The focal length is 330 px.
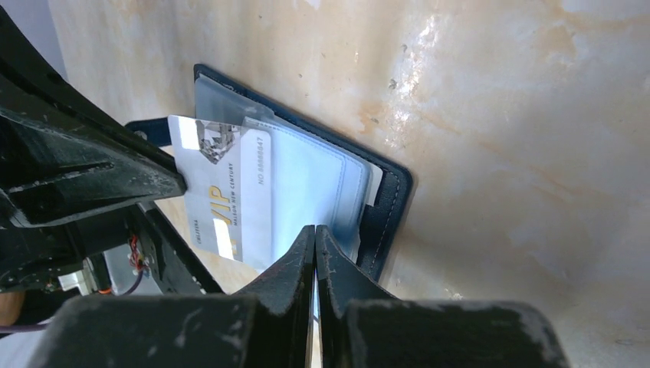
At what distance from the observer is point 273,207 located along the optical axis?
165 mm

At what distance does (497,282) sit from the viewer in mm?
106

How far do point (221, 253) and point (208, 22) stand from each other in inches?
5.22

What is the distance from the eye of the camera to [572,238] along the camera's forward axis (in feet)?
0.29

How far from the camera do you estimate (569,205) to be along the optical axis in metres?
0.09

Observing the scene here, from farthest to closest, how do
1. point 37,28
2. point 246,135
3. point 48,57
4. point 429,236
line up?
point 48,57 > point 37,28 > point 246,135 > point 429,236

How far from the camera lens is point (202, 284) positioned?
327 mm

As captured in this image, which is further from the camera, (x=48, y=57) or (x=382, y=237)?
(x=48, y=57)

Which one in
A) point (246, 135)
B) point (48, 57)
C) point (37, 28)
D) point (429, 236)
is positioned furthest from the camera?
point (48, 57)

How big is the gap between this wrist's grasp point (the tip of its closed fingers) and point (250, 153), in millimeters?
48

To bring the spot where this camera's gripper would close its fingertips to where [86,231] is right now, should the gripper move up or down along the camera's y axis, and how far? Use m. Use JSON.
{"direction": "down", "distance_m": 0.035}

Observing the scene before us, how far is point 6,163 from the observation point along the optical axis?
158 mm

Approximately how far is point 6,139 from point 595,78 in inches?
9.02

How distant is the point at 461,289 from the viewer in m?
0.12

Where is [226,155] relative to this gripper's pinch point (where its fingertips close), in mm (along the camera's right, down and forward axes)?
(-44, -35, 11)

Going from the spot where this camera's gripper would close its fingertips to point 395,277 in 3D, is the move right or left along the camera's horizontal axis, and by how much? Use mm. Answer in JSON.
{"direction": "right", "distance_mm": 33}

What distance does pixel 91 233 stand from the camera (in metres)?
0.41

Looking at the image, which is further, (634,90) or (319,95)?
(319,95)

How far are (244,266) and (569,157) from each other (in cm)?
21.2

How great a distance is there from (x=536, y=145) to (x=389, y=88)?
49mm

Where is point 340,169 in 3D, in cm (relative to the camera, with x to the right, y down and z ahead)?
(0.6, -0.7, 13.3)

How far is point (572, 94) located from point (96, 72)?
465mm

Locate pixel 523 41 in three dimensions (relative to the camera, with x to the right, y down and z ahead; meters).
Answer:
(0.050, -0.037, 0.083)

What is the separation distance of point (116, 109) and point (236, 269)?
255 mm

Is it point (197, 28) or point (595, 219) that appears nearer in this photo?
point (595, 219)

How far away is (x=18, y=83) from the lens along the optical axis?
0.508 feet

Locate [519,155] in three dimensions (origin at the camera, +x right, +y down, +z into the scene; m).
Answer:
(0.054, -0.009, 0.091)
